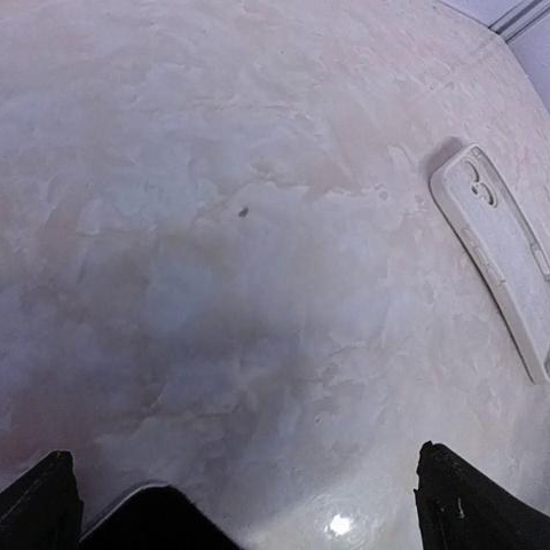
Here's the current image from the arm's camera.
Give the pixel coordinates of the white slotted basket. Not visible
